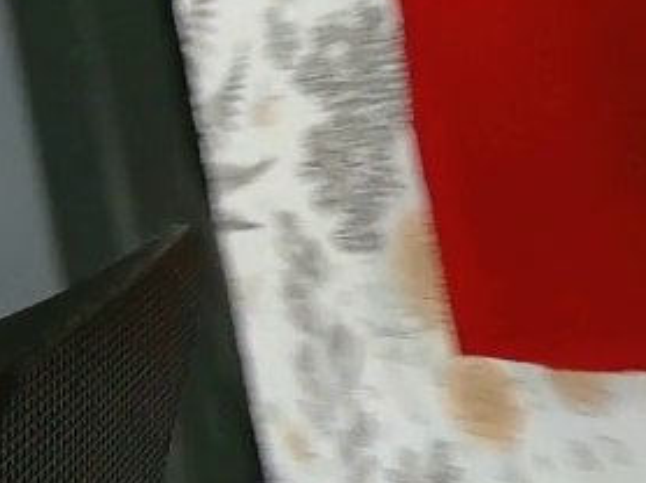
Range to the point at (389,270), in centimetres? Looks like 30.7 centimetres.
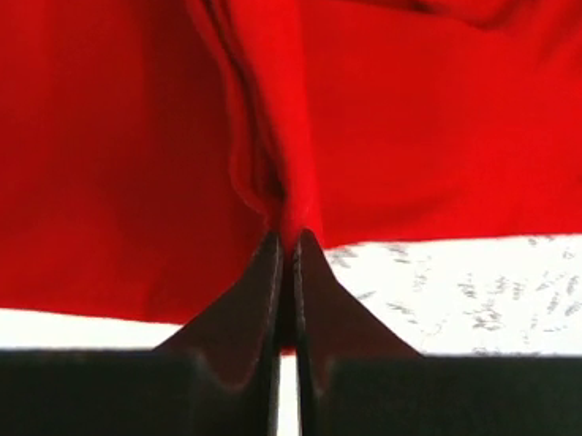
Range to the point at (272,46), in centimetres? Looks like 17.2 centimetres.
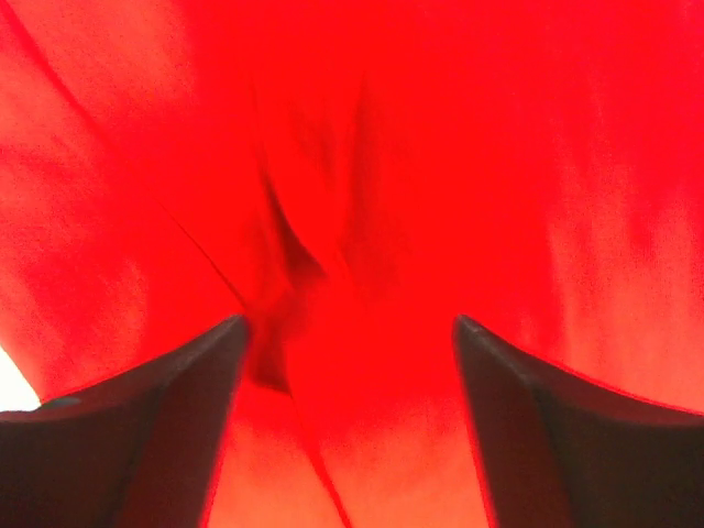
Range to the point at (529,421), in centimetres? Looks like 8.6 centimetres.
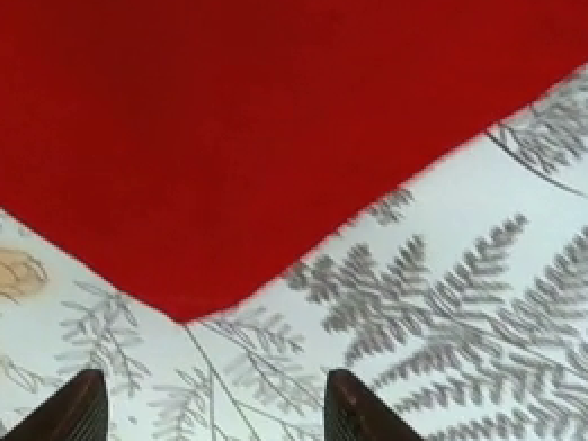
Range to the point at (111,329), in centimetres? Looks like 21.5 centimetres.
